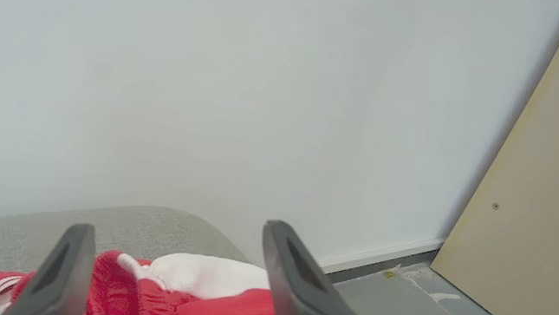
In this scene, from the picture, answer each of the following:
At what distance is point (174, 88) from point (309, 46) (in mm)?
194

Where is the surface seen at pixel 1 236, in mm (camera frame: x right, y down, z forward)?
(-215, 58, 295)

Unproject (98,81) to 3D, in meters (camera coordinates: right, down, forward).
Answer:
(-0.199, -0.087, 0.463)

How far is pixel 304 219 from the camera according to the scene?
2.433ft

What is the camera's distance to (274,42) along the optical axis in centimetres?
57.3

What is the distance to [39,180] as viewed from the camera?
46.1cm

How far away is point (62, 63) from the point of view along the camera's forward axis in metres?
0.44

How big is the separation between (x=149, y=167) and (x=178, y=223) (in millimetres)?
159

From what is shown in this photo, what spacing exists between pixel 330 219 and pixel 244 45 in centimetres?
36.2

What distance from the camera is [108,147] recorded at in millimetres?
497

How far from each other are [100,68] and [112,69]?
0.01 m

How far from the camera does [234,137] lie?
1.954 feet

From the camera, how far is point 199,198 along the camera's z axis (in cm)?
60.0

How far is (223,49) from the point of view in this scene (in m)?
0.54

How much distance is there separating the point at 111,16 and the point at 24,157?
0.595ft

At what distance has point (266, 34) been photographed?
0.56m

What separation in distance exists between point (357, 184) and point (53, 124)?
1.692 feet

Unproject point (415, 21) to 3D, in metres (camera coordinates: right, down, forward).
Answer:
(0.189, -0.191, 0.695)
